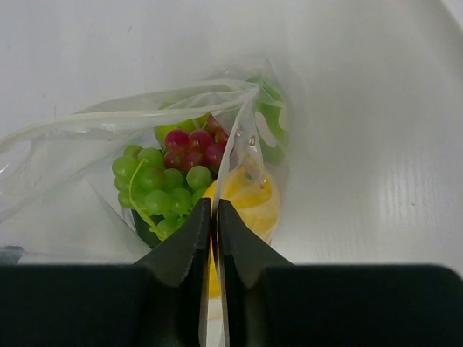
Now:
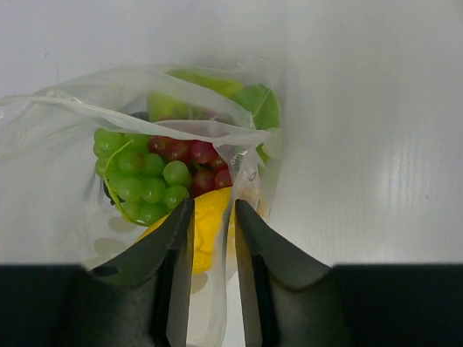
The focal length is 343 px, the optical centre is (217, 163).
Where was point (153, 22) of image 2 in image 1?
[142, 55]
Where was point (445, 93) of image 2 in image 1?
[418, 103]
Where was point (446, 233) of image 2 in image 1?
[433, 237]
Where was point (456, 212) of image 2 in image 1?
[440, 215]
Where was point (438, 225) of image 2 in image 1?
[424, 230]
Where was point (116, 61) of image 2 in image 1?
[109, 94]
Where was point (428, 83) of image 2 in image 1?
[400, 94]
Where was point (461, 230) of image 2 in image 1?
[447, 233]
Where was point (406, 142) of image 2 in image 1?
[386, 152]
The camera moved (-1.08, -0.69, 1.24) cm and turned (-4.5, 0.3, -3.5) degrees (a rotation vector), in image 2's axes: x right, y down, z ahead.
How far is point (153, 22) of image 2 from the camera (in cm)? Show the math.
Match in image 1: (142, 55)
Lens distortion: small
Without the rotation = (142, 55) rotated by (4.5, -0.3, 3.5) degrees = (146, 20)
Parallax in x = 146 - 153 = -7 px, too small to triangulate
Depth ≈ 37.2 cm
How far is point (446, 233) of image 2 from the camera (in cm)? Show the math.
Match in image 1: (433, 237)
Lens distortion: small
Without the rotation = (433, 237) rotated by (4.5, -0.3, 3.5) degrees = (423, 222)
Parallax in x = 423 - 446 = -23 px
Pixels from centre = 423 - 217 = 206 px
Depth = (focal length * move right - pixels from centre * move ahead) / parallax = (343 * (-1.08) - 206 * 1.24) / (-23) = (-370.44 - 255.44) / (-23) = -625.88 / (-23) = 27.2 cm
